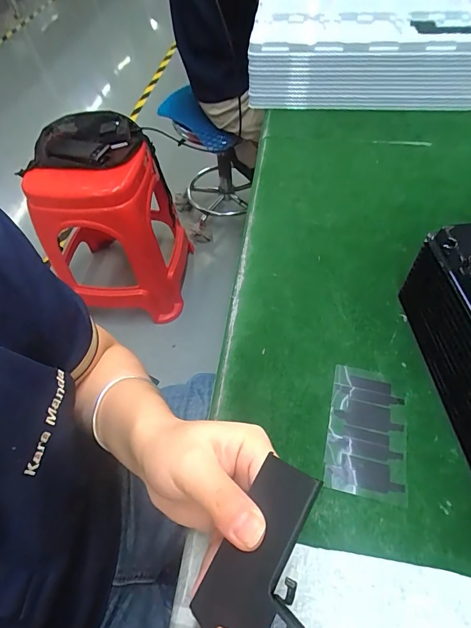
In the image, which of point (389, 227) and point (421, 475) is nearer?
point (421, 475)

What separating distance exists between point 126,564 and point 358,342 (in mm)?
342

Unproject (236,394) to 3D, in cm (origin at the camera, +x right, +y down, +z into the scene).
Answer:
(0.1, 6.5, 29.5)

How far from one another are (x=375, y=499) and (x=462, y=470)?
66 mm

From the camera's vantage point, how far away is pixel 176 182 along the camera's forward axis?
149.9 centimetres

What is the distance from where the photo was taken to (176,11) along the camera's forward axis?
86.4cm

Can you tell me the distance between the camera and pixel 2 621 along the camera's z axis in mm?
227

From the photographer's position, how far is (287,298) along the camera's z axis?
34.3 centimetres

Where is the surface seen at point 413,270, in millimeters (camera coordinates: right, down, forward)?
(156, -38, 321)

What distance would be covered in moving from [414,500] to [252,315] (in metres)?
0.186

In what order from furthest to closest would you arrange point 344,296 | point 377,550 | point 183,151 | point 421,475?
1. point 183,151
2. point 344,296
3. point 421,475
4. point 377,550

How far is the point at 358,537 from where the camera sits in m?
0.234

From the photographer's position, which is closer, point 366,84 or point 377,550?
point 377,550

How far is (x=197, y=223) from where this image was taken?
143.5 cm

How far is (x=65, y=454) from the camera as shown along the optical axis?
274 mm

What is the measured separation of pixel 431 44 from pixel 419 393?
0.463m

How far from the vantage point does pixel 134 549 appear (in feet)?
1.355

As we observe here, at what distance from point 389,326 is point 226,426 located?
0.187 meters

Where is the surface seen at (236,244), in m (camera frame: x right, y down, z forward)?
(0.006, -0.291, 1.531)

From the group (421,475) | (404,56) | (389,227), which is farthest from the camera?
(404,56)

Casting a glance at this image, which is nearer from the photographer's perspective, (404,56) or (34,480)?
(34,480)

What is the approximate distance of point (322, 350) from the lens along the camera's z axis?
0.311 metres

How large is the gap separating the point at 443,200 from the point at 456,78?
0.239 metres
